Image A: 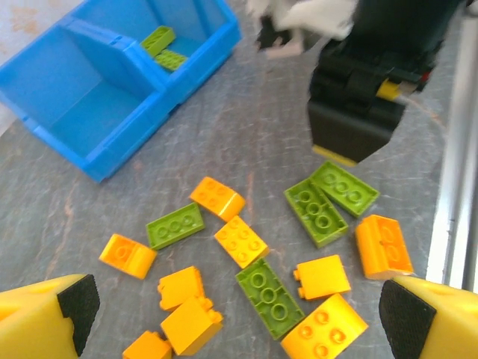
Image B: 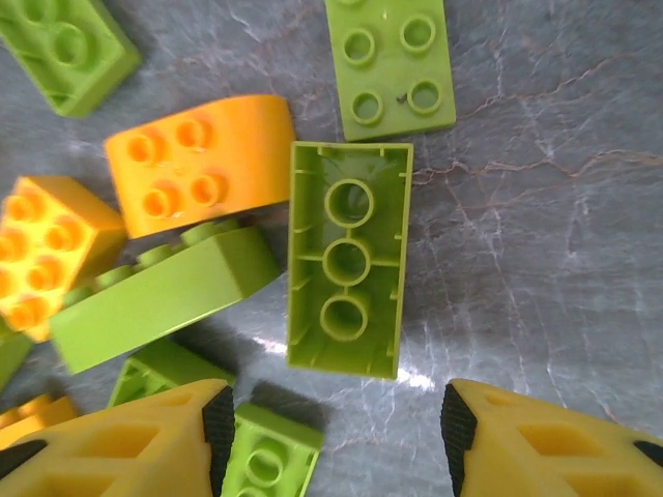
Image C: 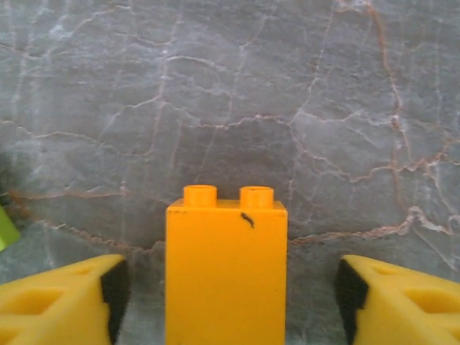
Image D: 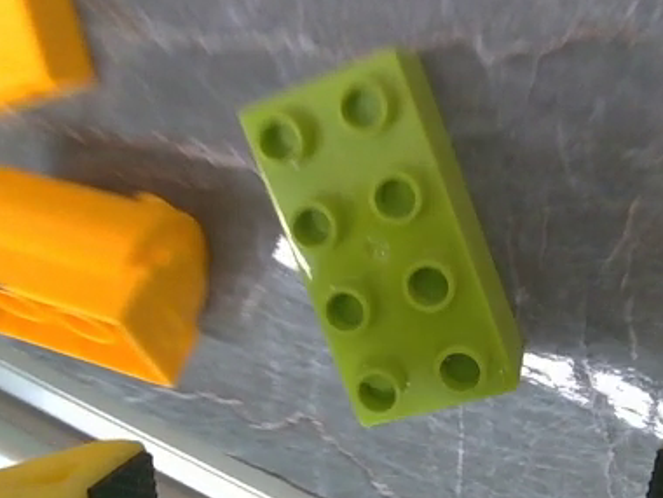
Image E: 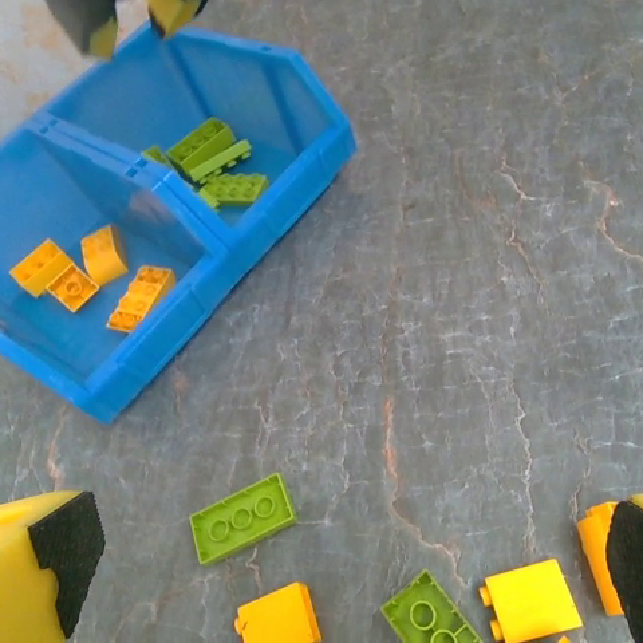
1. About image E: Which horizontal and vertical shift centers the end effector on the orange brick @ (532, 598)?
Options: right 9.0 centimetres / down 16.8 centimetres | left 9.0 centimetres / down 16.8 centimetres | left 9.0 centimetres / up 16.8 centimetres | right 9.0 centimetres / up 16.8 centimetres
right 9.0 centimetres / down 16.8 centimetres
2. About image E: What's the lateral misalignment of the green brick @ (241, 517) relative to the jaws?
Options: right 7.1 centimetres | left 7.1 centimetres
left 7.1 centimetres
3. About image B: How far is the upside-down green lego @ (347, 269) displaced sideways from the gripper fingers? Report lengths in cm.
right 0.3 centimetres
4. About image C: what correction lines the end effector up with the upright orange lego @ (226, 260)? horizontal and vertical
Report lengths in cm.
left 0.2 centimetres / up 1.3 centimetres
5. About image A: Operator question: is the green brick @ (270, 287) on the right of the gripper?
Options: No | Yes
Yes
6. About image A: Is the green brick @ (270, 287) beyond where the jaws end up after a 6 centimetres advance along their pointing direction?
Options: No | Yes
Yes
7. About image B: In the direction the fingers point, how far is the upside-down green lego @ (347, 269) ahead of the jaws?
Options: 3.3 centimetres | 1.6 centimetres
3.3 centimetres
